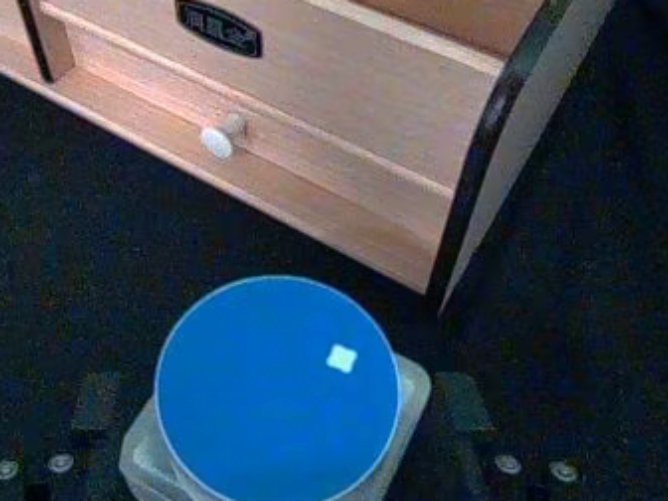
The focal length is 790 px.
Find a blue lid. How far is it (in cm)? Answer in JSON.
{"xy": [275, 382], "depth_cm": 16.1}
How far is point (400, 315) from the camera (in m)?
0.24
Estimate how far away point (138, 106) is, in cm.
29.2
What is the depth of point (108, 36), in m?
0.26
